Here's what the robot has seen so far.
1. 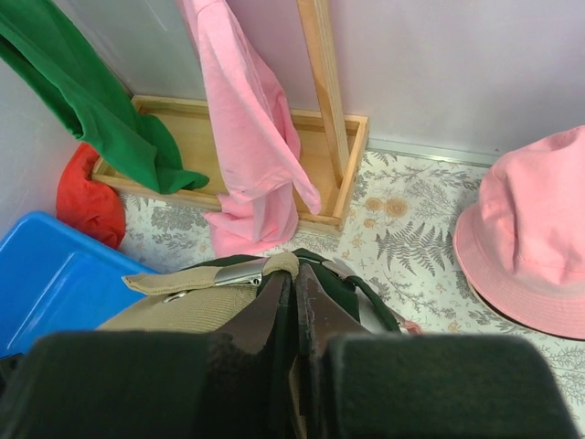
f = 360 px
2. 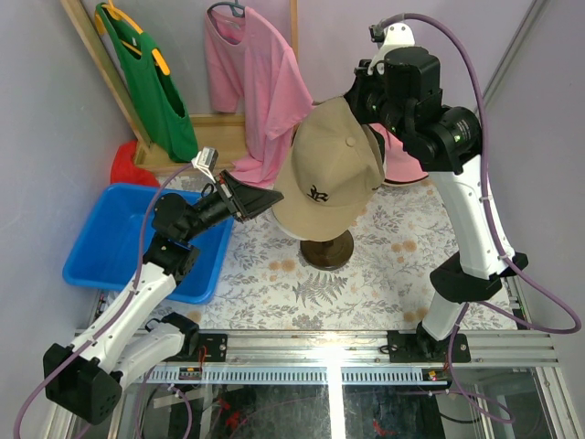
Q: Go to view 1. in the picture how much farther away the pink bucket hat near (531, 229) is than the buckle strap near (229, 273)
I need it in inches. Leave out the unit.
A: 8.3
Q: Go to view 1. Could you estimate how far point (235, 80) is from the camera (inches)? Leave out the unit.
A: 10.0
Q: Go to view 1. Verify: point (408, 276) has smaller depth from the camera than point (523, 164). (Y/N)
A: N
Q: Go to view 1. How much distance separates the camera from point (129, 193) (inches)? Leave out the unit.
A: 31.3
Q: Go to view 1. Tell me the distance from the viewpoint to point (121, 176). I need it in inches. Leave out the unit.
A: 31.3
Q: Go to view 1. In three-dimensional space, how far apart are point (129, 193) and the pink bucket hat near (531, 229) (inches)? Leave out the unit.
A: 29.6
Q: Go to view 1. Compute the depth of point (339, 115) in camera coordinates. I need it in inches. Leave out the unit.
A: 21.2
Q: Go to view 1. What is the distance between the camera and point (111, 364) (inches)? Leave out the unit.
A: 1.3
